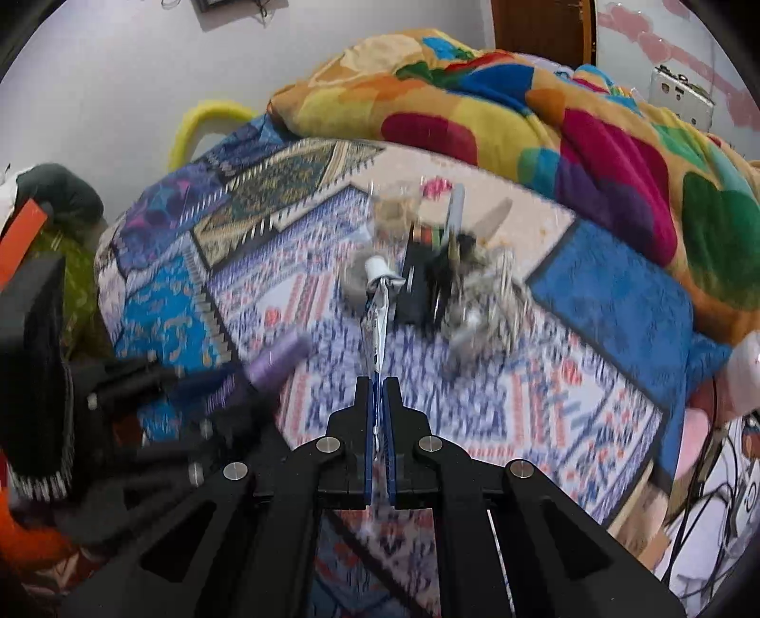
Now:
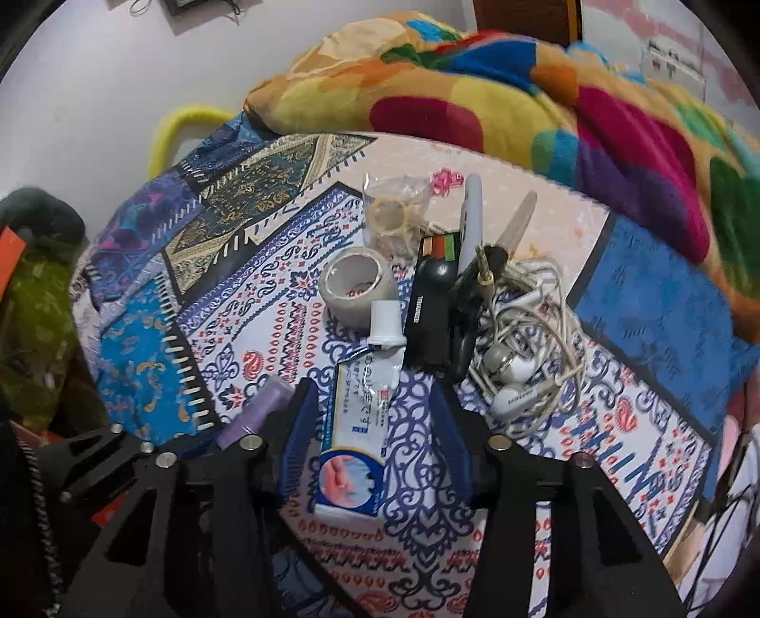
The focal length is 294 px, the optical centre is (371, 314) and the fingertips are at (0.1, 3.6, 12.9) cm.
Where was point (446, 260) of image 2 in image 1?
[433, 248]
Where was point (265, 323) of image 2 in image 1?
[284, 289]
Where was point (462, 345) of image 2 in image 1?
[437, 299]
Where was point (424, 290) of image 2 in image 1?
[410, 261]
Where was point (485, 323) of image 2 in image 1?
[453, 290]
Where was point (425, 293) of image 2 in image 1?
[411, 264]
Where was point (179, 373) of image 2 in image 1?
[206, 328]
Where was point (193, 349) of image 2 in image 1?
[219, 309]
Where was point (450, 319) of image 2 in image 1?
[427, 277]
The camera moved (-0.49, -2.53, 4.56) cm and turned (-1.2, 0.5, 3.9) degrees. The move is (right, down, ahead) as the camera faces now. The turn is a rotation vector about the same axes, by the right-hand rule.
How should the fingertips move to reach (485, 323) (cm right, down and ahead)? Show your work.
Same point in image 1: (453, 290)
Lens distortion: small
With the camera's turn undone = (453, 290) rotated by (1.2, -0.5, -3.9) degrees = (448, 278)
Parallax in y = 278 - 323 = -45 px
Pixels from centre = 278 - 314 = -36 px
Depth = (focal length * move down - pixels from centre * move ahead) / parallax = (294 * (-2.53) - (-36) * 4.56) / (-45) = (-743.82 - (-164.16)) / (-45) = -579.66 / (-45) = 12.9 cm
Right of the camera ~ 5.3 cm
Down from the camera ~ 0.4 cm
From the fingertips = (right, down, depth) - fingertips = (5.3, 0.4, 12.9) - (0.1, 3.6, 12.9) = (5.2, -3.2, 0.0) cm
Would closing now pinch that exact spot? no
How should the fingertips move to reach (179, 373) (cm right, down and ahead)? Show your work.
Same point in image 1: (206, 328)
Lens distortion: too large to triangulate
Depth ~ 16.9 cm
Right of the camera ~ -13.3 cm
Down from the camera ~ 4.1 cm
From the fingertips = (right, down, depth) - fingertips = (-13.3, 4.1, 16.9) - (0.1, 3.6, 12.9) = (-13.4, 0.5, 4.0) cm
Would closing now pinch that exact spot? no
